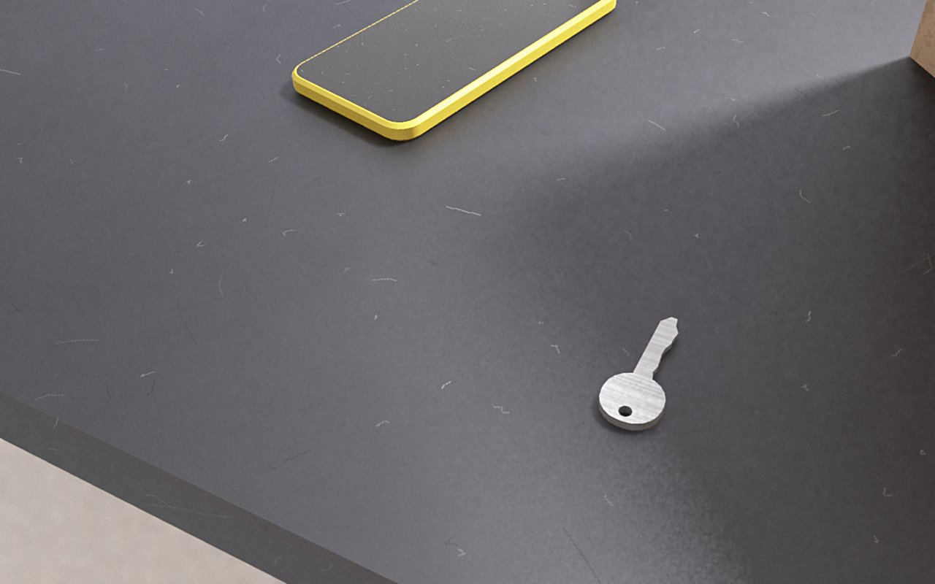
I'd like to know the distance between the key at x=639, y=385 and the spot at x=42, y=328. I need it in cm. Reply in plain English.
My estimate is 18.9 cm.
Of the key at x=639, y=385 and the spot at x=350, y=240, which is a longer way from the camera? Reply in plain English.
the spot at x=350, y=240
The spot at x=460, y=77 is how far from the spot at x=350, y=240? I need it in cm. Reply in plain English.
Just about 9.8 cm.
